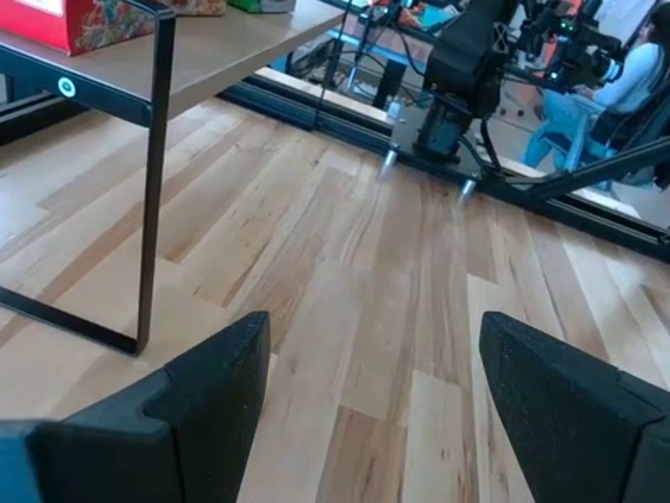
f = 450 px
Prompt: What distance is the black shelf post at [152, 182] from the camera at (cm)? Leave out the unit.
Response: 19.5

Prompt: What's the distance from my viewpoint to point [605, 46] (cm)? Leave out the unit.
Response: 135.5

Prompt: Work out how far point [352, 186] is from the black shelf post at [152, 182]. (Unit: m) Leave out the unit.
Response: 0.326

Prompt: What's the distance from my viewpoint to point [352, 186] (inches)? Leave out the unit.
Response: 19.8

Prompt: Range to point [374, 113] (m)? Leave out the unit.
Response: 0.691

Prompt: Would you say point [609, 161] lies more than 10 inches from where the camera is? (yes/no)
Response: yes

